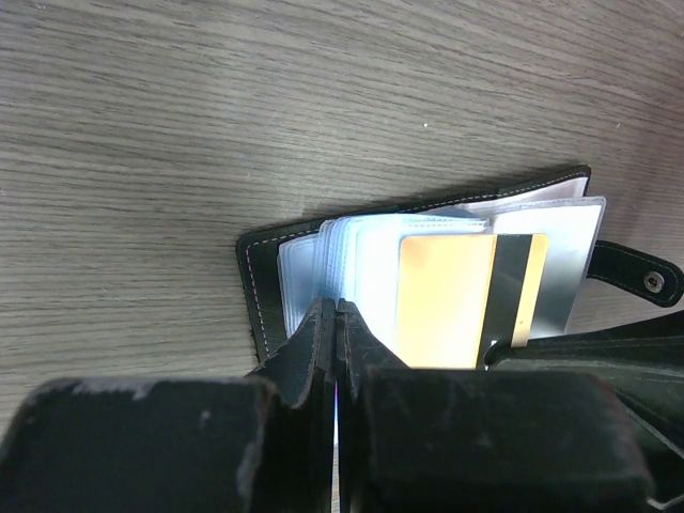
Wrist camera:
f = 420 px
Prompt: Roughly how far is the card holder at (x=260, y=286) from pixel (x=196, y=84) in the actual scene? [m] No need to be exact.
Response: roughly 0.06 metres

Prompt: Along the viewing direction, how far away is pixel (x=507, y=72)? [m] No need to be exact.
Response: roughly 0.15 metres

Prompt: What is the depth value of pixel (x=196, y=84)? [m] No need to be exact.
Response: roughly 0.11 metres

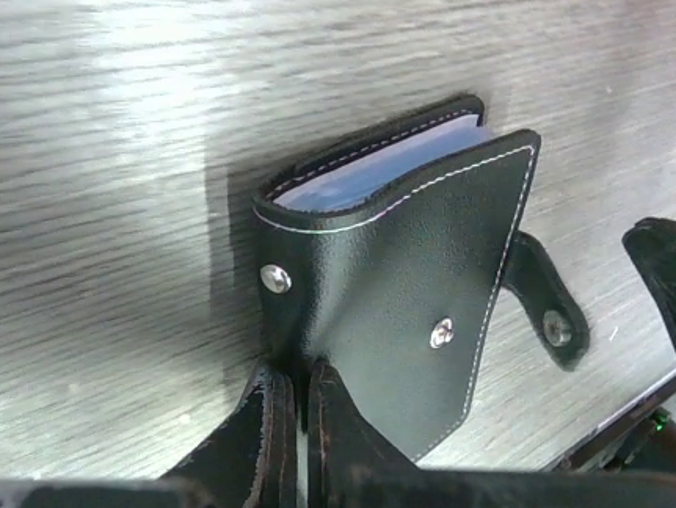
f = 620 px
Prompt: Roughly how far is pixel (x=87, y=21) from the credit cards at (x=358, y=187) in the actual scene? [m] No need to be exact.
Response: roughly 0.06 metres

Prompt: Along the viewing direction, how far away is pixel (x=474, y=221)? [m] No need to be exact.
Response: roughly 0.15 metres

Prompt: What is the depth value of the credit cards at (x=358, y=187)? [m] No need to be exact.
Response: roughly 0.13 metres

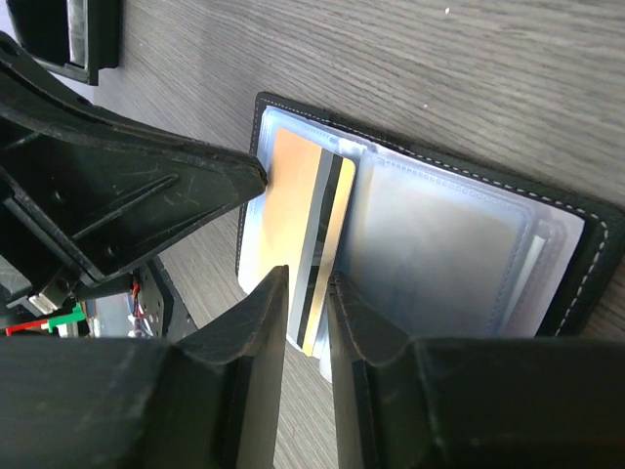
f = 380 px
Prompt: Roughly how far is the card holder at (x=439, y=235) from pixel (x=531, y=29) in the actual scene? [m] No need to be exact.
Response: roughly 0.06 metres

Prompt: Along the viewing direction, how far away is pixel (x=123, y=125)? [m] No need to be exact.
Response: roughly 0.16 metres

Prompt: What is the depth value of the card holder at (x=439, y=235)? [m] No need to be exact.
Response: roughly 0.11 metres

